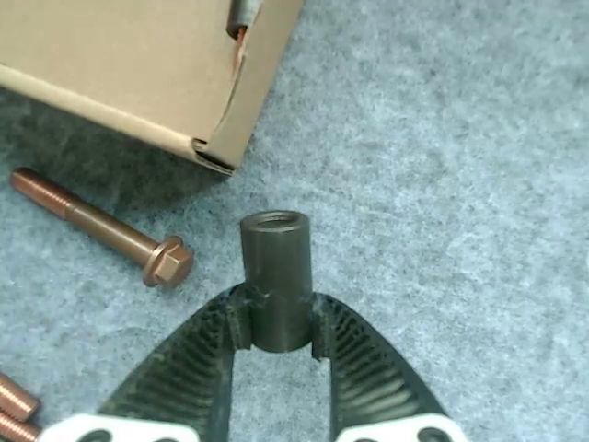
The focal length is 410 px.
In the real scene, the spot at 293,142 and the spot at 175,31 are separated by 6 centimeters, point to point.
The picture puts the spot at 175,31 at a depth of 15 centimeters.
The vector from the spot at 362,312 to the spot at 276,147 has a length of 7 centimeters.
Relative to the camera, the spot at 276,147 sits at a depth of 15 centimeters.
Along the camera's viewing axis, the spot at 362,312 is 15 centimeters out.
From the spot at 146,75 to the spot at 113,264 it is 7 centimeters.
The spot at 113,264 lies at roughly 16 centimeters from the camera.
